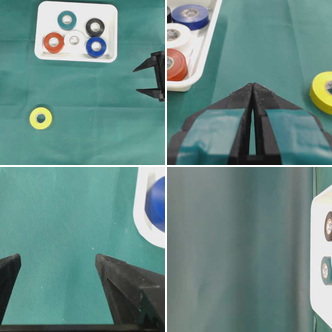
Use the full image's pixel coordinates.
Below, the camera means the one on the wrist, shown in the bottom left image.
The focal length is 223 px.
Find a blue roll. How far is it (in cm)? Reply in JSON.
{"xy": [160, 203], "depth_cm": 26.8}
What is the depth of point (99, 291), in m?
0.25
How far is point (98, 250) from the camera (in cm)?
26.0
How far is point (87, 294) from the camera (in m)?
0.24
